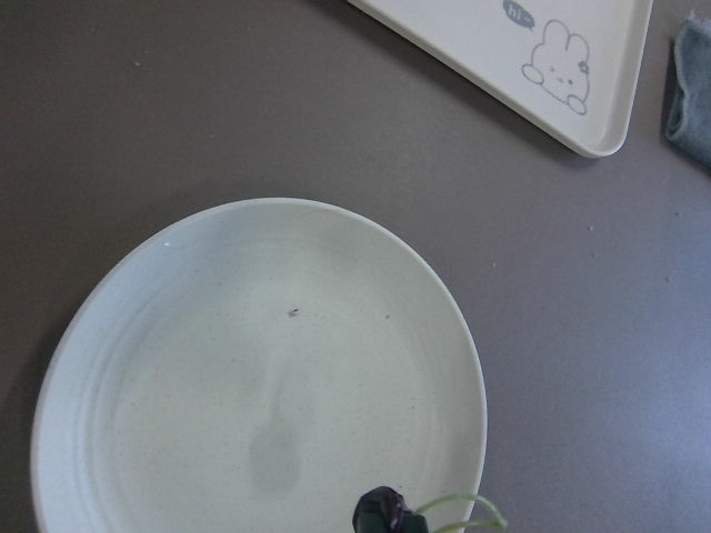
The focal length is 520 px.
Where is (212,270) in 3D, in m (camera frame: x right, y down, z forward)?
(-0.068, 0.000, 0.244)

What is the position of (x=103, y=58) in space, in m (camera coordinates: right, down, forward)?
(-0.122, -0.102, 0.249)

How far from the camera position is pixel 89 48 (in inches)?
9.72

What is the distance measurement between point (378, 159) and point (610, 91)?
0.682 feet

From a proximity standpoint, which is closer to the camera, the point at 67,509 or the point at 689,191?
the point at 67,509

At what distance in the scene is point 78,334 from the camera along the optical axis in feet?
0.655

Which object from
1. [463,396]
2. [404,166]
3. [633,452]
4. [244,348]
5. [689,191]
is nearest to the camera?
[244,348]

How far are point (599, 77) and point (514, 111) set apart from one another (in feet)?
0.296

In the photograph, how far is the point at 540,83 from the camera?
35.7 centimetres

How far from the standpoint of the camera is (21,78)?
9.17 inches

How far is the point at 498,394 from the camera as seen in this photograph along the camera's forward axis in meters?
0.301

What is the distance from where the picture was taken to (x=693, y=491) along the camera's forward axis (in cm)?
34.9

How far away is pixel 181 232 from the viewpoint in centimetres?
22.2

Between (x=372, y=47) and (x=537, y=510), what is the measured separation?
289mm

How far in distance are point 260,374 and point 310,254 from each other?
6.4 centimetres

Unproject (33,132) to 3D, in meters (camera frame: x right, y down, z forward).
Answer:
(-0.144, -0.061, 0.231)

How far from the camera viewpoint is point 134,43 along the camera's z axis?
256 millimetres

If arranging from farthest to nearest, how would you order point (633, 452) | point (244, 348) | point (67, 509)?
1. point (633, 452)
2. point (244, 348)
3. point (67, 509)

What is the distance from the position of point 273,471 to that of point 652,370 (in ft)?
0.878

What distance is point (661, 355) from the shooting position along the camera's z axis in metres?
0.360

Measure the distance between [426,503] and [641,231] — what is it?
252 mm

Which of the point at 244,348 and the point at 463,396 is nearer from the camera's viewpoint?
the point at 244,348

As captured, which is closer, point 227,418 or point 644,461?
point 227,418
